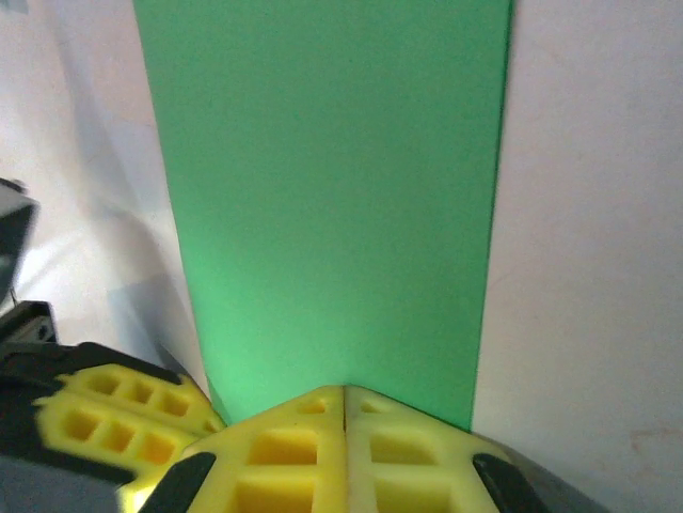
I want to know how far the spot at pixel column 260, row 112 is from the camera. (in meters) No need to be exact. 0.09 metres.
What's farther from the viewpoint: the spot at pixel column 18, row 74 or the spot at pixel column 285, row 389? The spot at pixel column 18, row 74.
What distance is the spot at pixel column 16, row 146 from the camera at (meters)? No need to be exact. 0.30 metres.
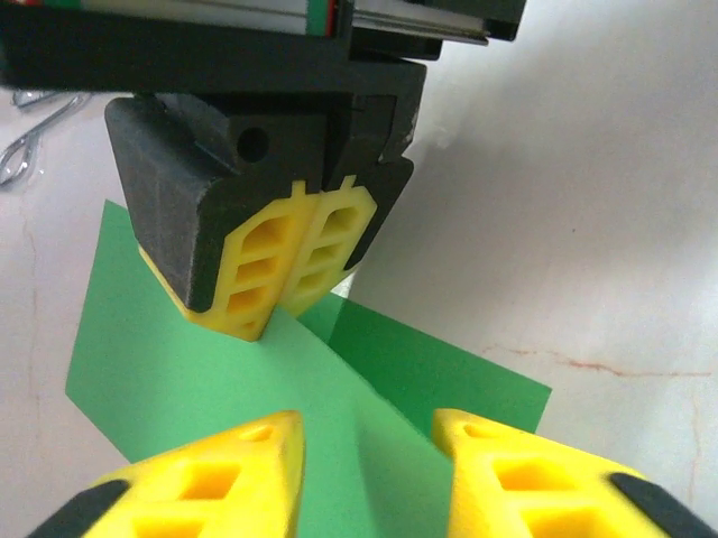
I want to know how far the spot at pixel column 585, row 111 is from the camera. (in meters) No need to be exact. 0.14 metres.
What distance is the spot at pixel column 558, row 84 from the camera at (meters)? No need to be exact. 0.15 metres.
